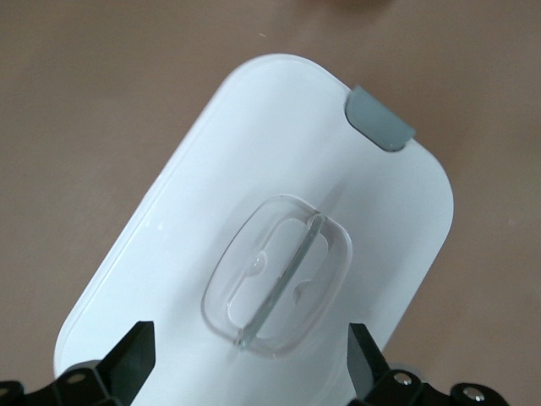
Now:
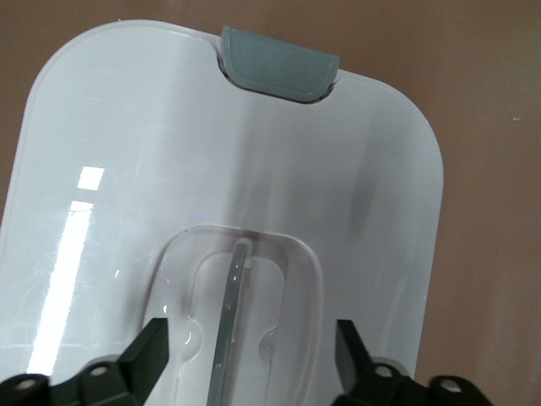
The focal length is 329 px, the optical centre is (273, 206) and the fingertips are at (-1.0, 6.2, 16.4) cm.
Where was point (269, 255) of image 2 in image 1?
[323, 232]
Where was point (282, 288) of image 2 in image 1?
[324, 258]
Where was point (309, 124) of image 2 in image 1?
[382, 164]
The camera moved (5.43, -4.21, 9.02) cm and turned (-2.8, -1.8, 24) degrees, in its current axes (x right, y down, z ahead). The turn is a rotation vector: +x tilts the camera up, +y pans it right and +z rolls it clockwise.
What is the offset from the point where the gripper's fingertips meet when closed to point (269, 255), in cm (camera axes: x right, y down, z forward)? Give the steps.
In image 1: (323, 232)
Lens distortion: small
Without the rotation = (323, 232) rotated by (2.8, 1.8, -24) degrees = (336, 192)
Disparity in x = 336 − 269 = 67 px
Pixels from centre = 336 − 273 = 63 px
Depth = (focal length × move right − pixels from centre × move ahead) ÷ disparity = (329 × 5.43 − 63 × 9.02) ÷ 67 = (1786.47 − 568.26) ÷ 67 = 1218.21 ÷ 67 = 18.2 cm
Right of the camera = (x − centre x) × depth ÷ focal length = (269 − 273) × 18.2 ÷ 329 = -0.2 cm
Down from the camera = (y − centre y) × depth ÷ focal length = (255 − 206) × 18.2 ÷ 329 = 2.7 cm
From the fingertips = (right, down, depth) − fingertips = (-0.2, 2.7, 18.2) − (-1.0, 6.2, 16.4) = (0.8, -3.5, 1.8) cm
If I closed now, would that point be between the fingertips? no
